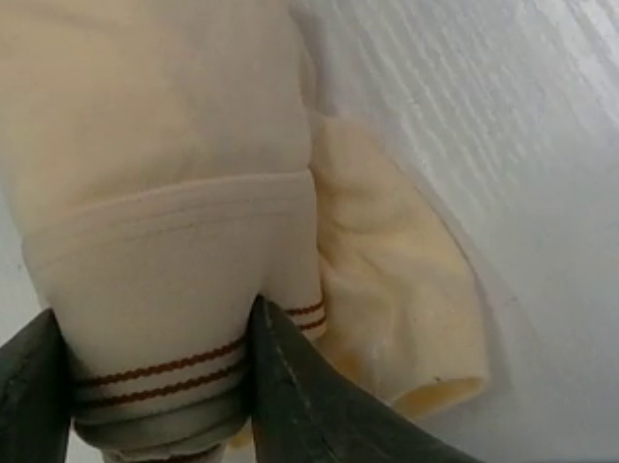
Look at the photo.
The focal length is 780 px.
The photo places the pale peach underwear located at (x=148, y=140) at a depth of 12.2 cm.
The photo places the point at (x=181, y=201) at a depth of 12.2 cm.
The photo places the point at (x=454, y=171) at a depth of 15.6 cm.
